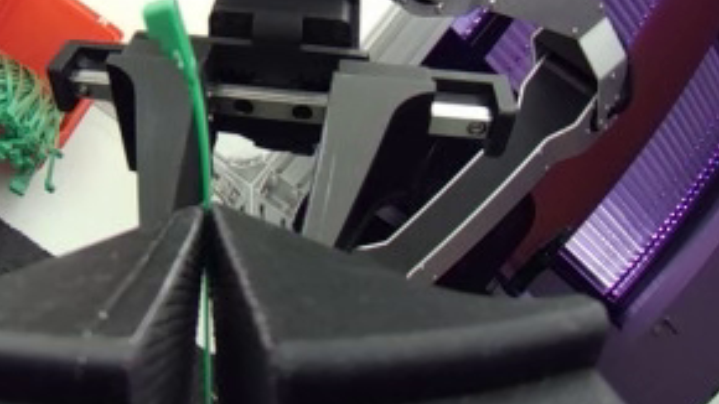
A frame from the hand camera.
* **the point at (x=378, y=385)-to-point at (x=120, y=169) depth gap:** 59.3 cm.
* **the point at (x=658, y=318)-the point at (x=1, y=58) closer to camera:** The point at (x=1, y=58).
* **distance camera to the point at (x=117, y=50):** 18.0 cm.
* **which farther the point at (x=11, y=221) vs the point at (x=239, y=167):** The point at (x=239, y=167).
